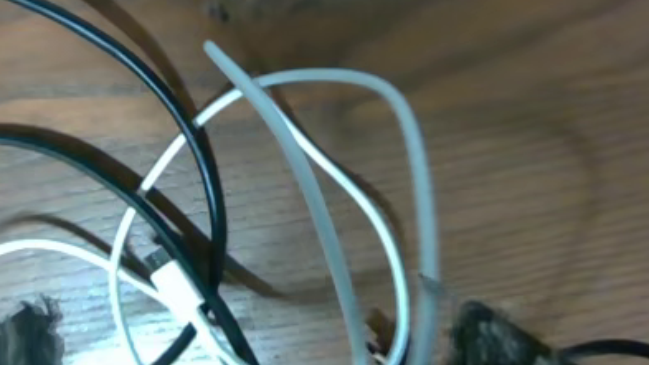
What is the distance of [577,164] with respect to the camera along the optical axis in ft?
0.648

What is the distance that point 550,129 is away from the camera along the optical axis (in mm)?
194

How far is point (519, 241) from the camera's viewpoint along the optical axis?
198mm

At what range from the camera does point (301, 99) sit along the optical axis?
178 mm

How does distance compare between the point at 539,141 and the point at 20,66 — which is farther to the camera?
the point at 539,141

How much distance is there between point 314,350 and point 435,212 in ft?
0.209

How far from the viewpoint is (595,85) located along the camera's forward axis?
194mm

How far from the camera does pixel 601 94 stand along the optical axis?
0.195m

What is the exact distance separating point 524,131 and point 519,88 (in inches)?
0.57

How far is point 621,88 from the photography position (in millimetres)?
196

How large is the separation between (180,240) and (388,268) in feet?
0.237

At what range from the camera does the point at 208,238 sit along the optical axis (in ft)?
0.587

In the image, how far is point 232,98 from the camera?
0.567ft

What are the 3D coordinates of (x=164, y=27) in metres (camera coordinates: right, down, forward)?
(-0.052, -0.050, 0.167)

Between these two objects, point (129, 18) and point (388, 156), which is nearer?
point (129, 18)

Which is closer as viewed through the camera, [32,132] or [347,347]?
[32,132]

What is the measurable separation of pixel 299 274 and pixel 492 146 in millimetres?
79

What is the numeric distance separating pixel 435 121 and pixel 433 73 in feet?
0.052

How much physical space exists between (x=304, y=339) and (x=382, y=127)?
78 millimetres

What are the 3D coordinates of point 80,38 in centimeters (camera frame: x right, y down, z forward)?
(-7.9, -4.7, 16.2)

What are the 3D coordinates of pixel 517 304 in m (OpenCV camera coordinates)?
(0.066, 0.043, 0.201)
